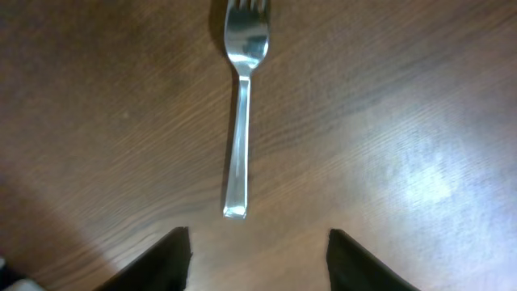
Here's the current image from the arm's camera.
- How far do the fingertips need to slide left or right to match up with the handle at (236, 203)?
- Roughly 0.7 inches to the left.
- What forward advance puts the fingertips level with the handle?
- I'd say 4.2 inches.
